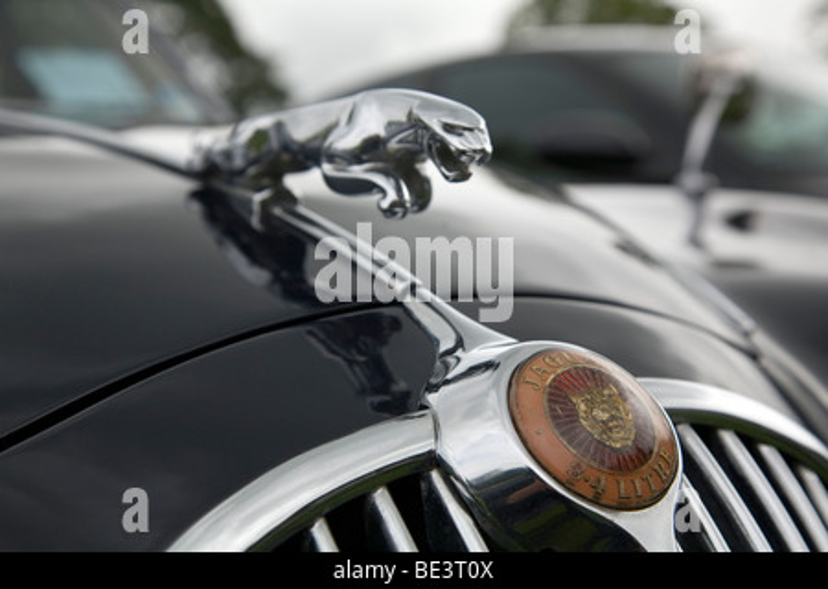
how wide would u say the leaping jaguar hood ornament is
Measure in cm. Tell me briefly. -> roughly 4.0 cm
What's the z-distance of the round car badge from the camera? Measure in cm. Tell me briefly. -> Around 53.6 cm.
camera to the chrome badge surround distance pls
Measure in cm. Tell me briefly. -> 52.3 cm from the camera.
